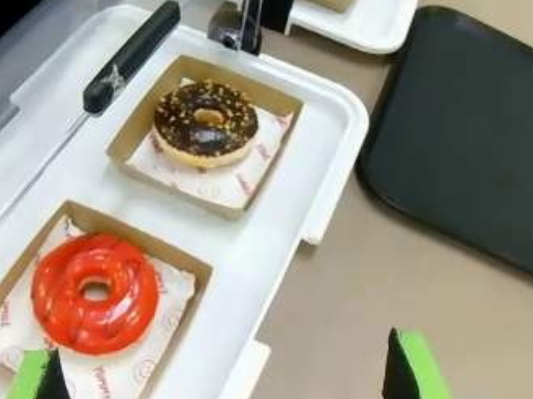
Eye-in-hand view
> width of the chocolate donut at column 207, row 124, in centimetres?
9.2 cm
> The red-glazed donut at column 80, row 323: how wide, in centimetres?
9.1 cm
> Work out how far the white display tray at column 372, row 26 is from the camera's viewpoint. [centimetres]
65.2 cm
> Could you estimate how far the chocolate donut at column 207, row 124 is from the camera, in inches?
20.6 in
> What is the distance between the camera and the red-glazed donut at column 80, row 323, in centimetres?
39.7 cm
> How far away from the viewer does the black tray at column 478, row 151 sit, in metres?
0.565 m
